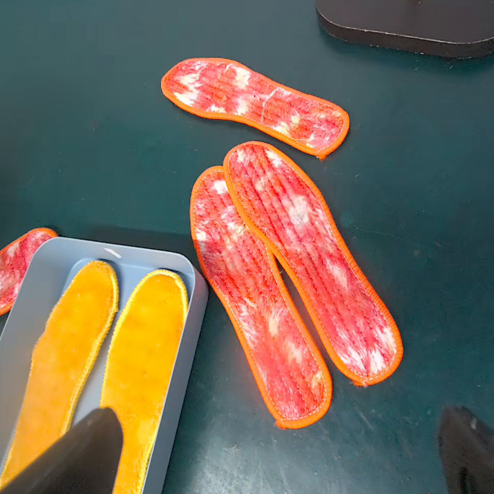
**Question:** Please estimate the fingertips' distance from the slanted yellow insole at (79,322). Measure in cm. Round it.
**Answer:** approximately 31 cm

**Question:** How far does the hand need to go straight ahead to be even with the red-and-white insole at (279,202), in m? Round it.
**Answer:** approximately 0.25 m

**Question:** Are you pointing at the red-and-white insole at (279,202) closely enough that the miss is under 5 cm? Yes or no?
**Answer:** yes

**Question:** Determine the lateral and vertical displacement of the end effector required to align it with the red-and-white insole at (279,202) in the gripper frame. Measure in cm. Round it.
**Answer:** 1 cm to the right, then 3 cm down

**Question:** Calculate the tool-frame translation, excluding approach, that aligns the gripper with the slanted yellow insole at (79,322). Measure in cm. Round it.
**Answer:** 19 cm to the left, then 13 cm down

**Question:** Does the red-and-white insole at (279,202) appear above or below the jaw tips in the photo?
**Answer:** above

